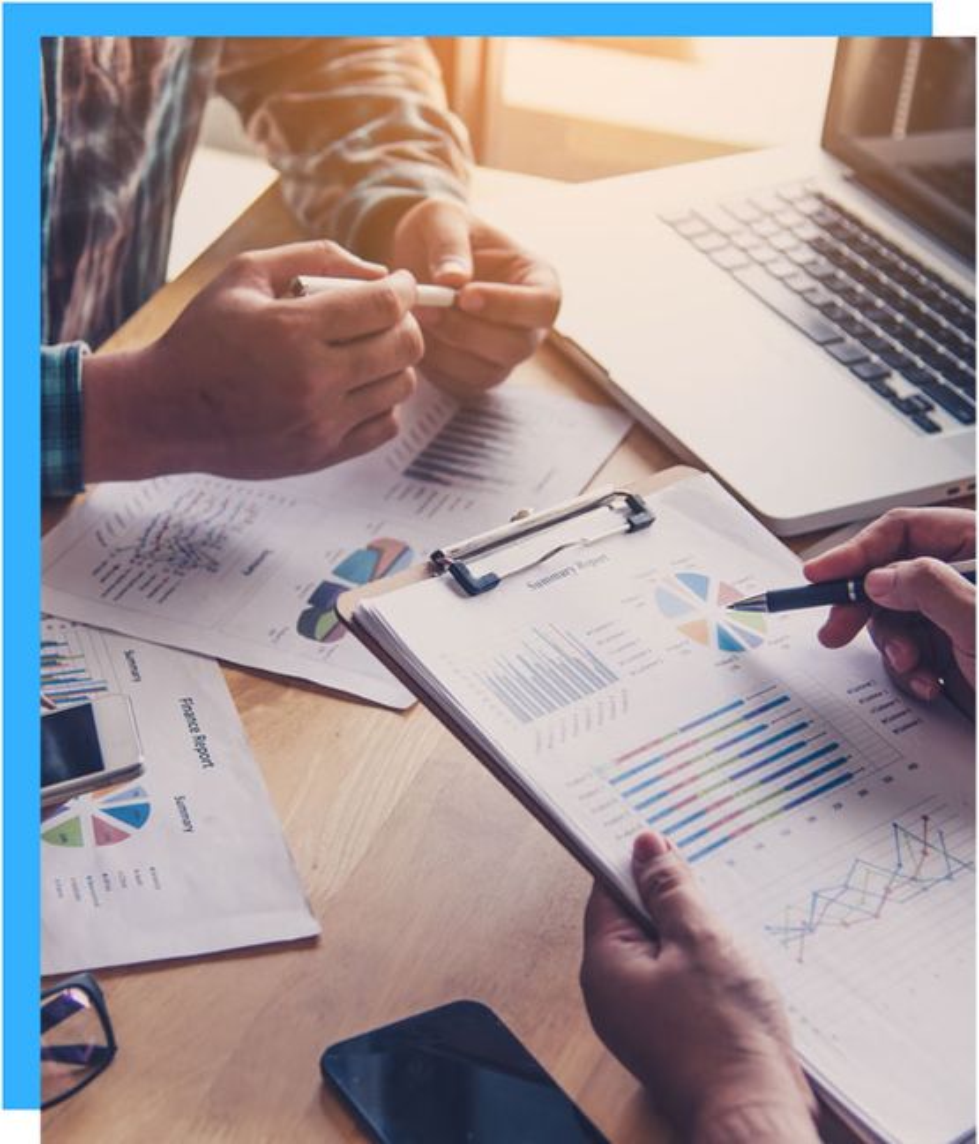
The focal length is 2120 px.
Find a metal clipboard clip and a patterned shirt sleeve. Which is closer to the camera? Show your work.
Metal clipboard clip: pixel (535, 526), depth ~ 111.7 cm
Patterned shirt sleeve: pixel (348, 127), depth ~ 158.5 cm
Depths: 111.7 < 158.5
Answer: metal clipboard clip
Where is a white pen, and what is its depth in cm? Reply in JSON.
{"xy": [330, 283], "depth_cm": 125.6}
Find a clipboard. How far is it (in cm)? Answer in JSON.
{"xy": [459, 574], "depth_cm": 107.3}
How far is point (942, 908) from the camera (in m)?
0.961
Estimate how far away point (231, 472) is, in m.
1.265
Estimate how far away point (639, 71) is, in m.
2.155
